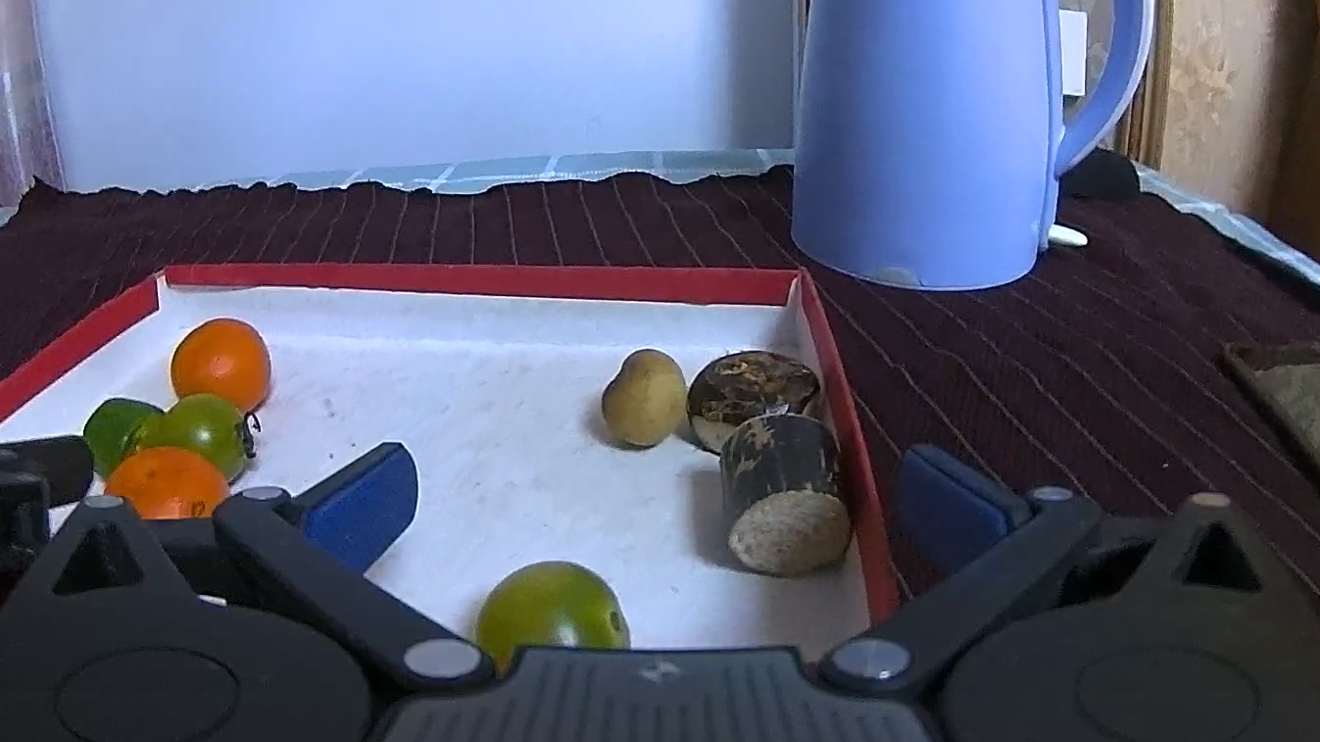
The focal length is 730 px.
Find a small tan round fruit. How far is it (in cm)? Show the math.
Pixel: (646, 399)
Edges: (619, 441), (673, 360)
Span in the image = √((673 - 619)² + (441 - 360)²) = 97 px
Real span ≈ 3.2 cm
Depth = focal length × real span / span in the image = 730 × 3.2 / 97 = 24.1 cm
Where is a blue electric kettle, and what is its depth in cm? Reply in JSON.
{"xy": [935, 146], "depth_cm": 34.4}
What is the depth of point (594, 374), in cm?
28.7
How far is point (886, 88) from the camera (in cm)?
34.7
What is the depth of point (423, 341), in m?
0.312
